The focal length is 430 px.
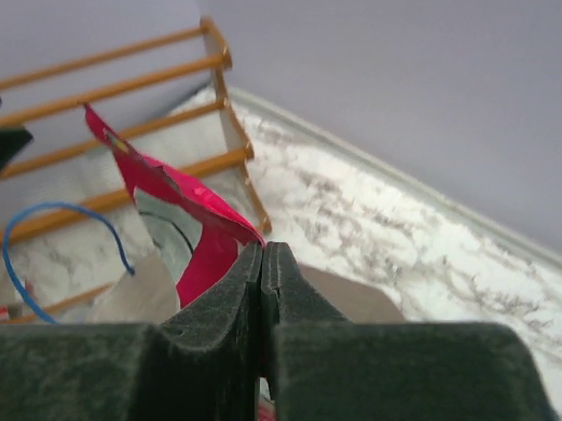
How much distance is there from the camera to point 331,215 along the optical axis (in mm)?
740

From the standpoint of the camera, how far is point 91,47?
76.1cm

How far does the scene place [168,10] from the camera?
2.747 ft

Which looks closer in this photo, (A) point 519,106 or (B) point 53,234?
(A) point 519,106

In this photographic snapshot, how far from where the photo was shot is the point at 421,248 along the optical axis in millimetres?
690

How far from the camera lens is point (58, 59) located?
72.9 cm

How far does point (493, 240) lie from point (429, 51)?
324mm

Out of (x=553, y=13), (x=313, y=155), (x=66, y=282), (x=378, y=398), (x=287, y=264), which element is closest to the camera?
(x=378, y=398)

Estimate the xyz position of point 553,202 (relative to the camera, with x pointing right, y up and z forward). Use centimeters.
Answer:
(40.4, 1.1, 61.8)

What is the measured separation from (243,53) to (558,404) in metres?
0.804

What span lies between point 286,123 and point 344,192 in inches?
8.75

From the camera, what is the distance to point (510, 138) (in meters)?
0.597

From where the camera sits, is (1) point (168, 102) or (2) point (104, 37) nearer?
(2) point (104, 37)

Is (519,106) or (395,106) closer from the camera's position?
(519,106)

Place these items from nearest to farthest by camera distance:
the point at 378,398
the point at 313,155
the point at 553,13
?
the point at 378,398 < the point at 553,13 < the point at 313,155

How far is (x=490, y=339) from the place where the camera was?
0.034 metres

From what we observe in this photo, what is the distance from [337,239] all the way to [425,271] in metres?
0.148

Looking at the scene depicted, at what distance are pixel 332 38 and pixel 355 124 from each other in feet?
0.555

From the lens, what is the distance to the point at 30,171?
0.638 metres

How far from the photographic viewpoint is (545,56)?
0.496m

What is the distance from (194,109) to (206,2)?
320 mm

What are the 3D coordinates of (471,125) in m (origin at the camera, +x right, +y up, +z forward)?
(0.286, 0.128, 0.627)

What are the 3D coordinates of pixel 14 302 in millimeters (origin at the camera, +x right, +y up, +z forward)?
(-406, -140, 650)
